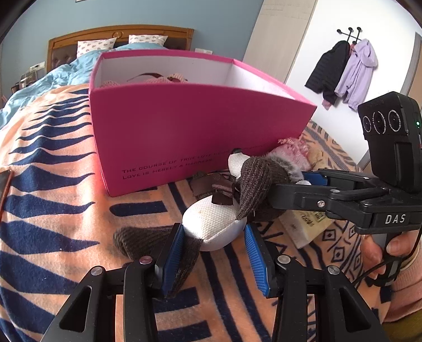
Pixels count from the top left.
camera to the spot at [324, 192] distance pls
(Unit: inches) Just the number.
3.7

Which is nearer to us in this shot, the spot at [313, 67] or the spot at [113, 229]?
spot at [113, 229]

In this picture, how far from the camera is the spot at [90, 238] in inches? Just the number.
4.2

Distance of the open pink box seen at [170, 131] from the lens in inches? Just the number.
5.3

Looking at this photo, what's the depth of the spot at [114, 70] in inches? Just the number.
9.4

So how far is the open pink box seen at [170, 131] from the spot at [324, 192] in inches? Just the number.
4.8

